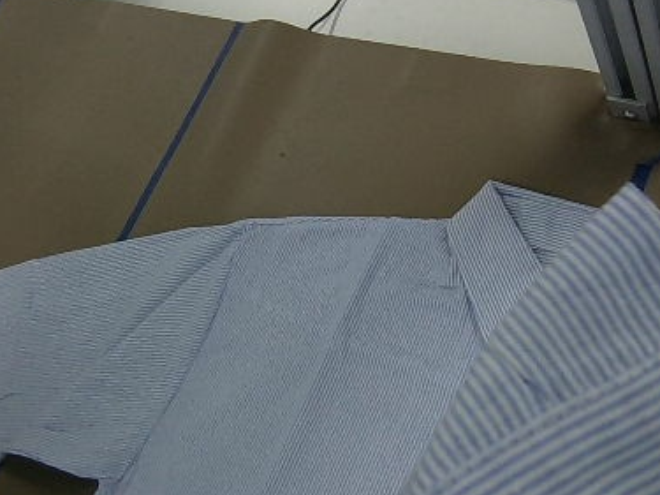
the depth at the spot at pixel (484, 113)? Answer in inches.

23.3 inches or so.

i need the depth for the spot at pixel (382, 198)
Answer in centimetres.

Close to 60.4 centimetres.

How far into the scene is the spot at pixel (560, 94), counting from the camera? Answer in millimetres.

It's about 568 millimetres away.

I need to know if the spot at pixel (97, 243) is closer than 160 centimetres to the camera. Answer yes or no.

Yes.

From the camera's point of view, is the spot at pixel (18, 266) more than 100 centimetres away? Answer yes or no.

No.

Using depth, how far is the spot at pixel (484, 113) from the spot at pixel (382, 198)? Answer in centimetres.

9.6 centimetres or so.

